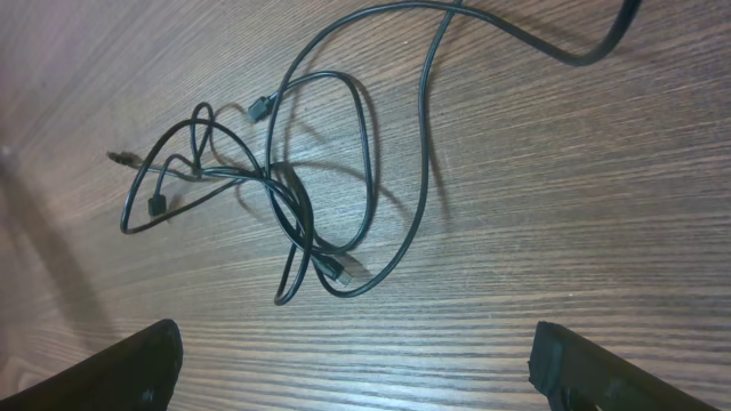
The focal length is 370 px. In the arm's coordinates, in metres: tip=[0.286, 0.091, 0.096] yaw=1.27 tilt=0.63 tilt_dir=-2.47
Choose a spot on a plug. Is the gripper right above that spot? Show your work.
Plug: pixel (326, 263)
Going straight down, the gripper lands at: (472, 257)
Offset right in the image ≈ -0.086 m
Offset up in the image ≈ -0.012 m
Image right, in the arm's axes = (cos(yaw), sin(yaw)) = (cos(1.27), sin(1.27)) = (0.296, 0.955)
Image up, in the arm's axes = (-sin(yaw), cos(yaw)) = (-0.955, 0.296)
Move = offset right × image right + offset up × image up = -0.086 × (0.296, 0.955) + (-0.012) × (-0.955, 0.296) = (-0.014, -0.086) m
New position = tip + move = (0.286, 0.091) + (-0.014, -0.086) = (0.272, 0.005) m
Distance to move = √((-0.014)² + (-0.086)²) = 0.087 m
Lined up (within 0.02 m)? 0.087 ≥ 0.02, so no
